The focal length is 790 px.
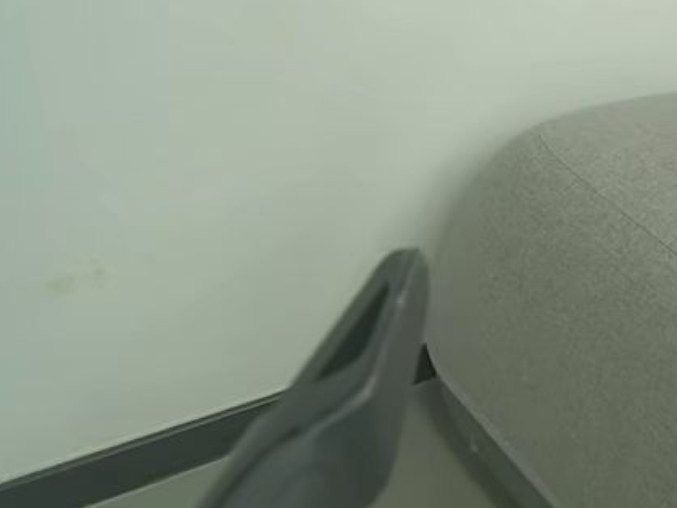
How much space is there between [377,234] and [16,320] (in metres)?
0.256

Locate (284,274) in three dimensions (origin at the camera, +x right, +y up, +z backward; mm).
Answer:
(-38, -16, -650)

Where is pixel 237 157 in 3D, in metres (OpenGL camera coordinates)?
(-0.063, 0.065, -0.566)

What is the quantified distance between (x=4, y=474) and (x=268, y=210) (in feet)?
0.865

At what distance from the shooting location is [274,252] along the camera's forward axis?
0.633 m

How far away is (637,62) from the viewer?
68.8cm

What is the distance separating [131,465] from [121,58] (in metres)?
0.340

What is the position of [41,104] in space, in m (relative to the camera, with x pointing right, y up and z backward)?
(-0.156, 0.083, -0.490)

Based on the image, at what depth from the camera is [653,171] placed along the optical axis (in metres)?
0.515

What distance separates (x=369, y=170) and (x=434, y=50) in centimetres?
10.6

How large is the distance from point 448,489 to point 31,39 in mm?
486

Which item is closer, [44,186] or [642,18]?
[44,186]

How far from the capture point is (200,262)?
60.7 centimetres

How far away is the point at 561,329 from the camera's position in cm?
52.3

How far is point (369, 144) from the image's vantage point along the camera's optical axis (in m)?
0.610

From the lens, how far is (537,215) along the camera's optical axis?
0.542 metres

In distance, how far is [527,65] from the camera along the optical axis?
0.632 metres

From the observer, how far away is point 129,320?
1.997 feet

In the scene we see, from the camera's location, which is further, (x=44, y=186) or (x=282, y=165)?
(x=282, y=165)

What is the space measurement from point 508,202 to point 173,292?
0.246 metres
